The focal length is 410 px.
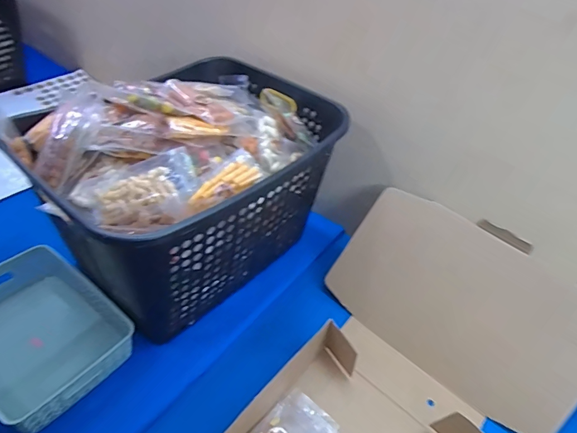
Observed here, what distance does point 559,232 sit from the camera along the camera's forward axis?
74.4 cm

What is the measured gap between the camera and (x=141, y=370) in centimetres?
72.3

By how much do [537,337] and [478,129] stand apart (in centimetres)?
40.1

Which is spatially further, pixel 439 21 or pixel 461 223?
pixel 461 223

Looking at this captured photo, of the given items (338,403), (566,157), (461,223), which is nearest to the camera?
(566,157)

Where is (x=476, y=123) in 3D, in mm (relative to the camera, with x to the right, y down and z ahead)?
(341, -169, 761)

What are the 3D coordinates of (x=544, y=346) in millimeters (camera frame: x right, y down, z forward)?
(469, 238, 775)

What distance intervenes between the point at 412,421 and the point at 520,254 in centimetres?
37.5

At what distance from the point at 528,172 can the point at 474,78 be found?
18.7 cm

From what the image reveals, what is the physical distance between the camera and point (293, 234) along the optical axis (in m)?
0.93

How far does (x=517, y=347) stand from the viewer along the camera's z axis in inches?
31.26

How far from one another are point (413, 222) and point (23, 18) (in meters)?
1.72

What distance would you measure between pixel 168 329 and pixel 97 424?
18.6cm

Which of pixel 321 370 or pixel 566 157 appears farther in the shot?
pixel 321 370

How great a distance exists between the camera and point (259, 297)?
0.87m

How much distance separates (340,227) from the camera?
105.1 cm

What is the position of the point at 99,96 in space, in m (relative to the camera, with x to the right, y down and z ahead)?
(-0.360, -0.227, 0.752)

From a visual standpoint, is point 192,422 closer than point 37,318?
Yes

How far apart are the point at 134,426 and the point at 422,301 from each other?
60.2cm

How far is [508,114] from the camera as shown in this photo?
718mm

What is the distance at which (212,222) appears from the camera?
60.7 centimetres

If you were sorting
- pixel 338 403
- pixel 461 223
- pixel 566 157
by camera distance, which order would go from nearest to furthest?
pixel 566 157 < pixel 338 403 < pixel 461 223

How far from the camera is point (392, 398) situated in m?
0.78
